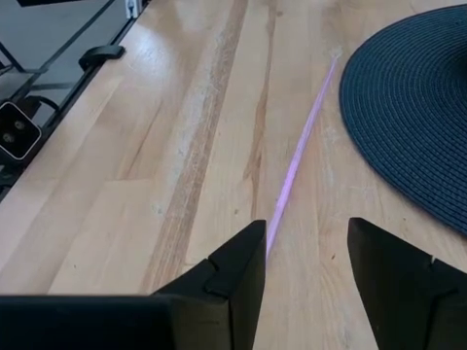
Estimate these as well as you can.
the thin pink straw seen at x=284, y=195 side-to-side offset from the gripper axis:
Left: 0.3 cm
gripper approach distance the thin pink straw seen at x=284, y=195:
13.1 cm
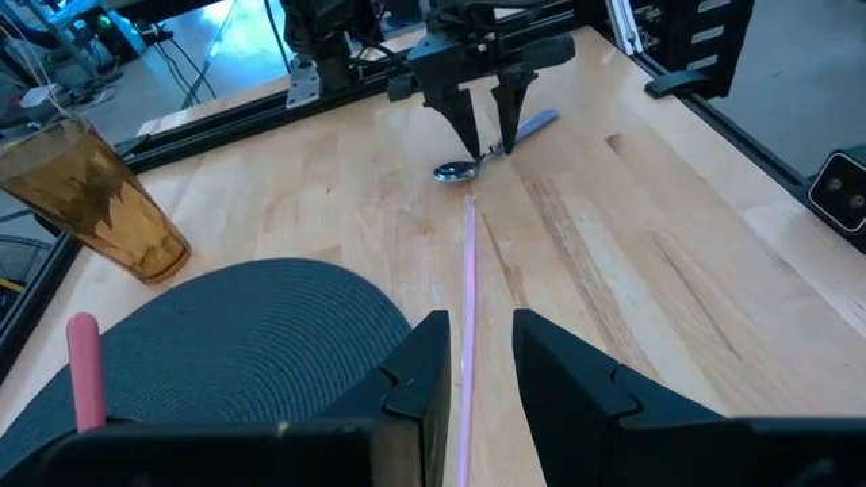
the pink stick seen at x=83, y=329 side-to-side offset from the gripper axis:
Left: 23.0 cm
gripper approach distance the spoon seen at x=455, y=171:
35.4 cm
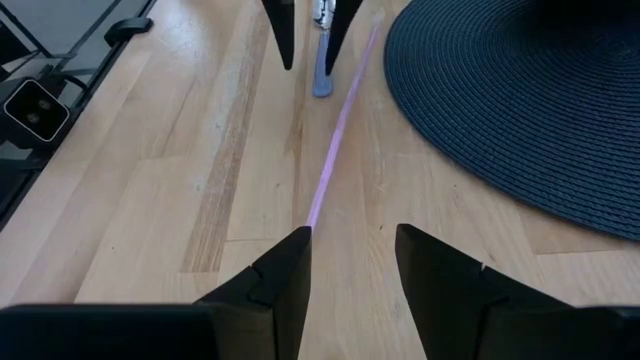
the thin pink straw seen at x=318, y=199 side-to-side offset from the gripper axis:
Left: 1.2 cm
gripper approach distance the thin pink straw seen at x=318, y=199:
11.1 cm
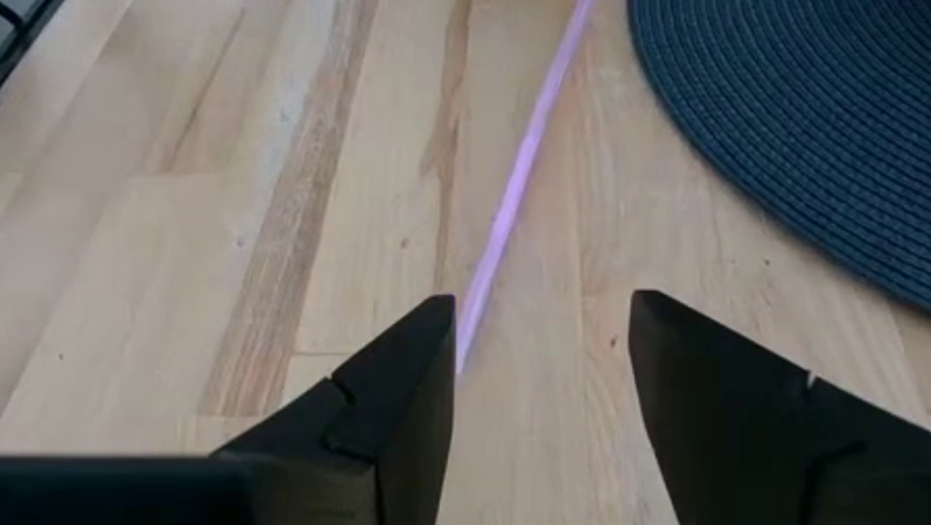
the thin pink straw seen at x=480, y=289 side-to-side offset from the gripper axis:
Left: 0.8 cm
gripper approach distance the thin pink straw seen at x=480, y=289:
10.6 cm
